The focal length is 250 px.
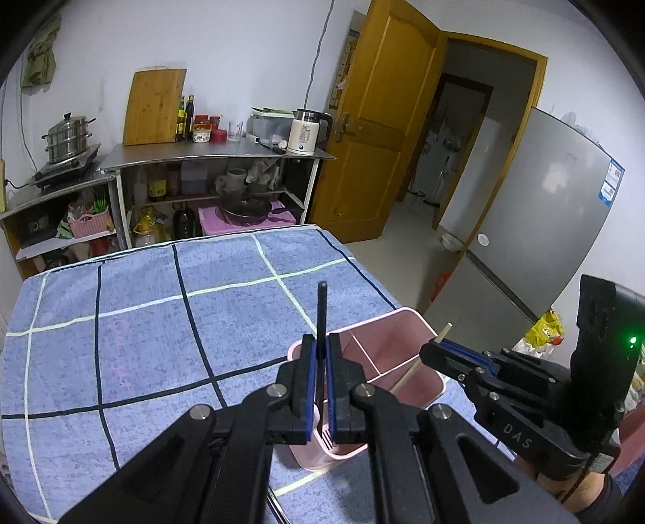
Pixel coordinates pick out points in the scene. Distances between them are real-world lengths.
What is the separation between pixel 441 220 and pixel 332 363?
319.4 cm

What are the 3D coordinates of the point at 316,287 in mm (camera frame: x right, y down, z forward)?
(-5, 19, 451)

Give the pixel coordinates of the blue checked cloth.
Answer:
(140, 322)

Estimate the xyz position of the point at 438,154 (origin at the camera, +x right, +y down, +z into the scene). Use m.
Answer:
(1.836, -1.878, 3.155)

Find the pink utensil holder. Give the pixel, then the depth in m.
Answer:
(407, 318), 0.254 m

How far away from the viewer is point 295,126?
1.079 m

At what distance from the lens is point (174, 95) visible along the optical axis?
875 mm

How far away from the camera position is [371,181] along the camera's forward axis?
5.513 feet

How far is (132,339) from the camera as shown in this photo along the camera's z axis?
272 mm

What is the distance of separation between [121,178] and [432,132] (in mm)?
3623

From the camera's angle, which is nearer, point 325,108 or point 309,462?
point 309,462

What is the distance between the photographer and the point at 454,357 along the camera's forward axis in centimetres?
14.7

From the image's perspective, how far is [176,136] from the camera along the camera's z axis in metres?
1.041

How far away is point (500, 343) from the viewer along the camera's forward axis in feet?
2.990

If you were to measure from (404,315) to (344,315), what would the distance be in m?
0.171

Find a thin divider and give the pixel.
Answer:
[365,353]

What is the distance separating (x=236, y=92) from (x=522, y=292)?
179.6cm

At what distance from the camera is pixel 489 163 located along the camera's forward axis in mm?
2038

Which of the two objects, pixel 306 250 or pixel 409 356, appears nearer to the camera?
pixel 409 356

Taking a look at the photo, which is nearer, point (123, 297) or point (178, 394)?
point (178, 394)

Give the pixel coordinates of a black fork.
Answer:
(321,306)
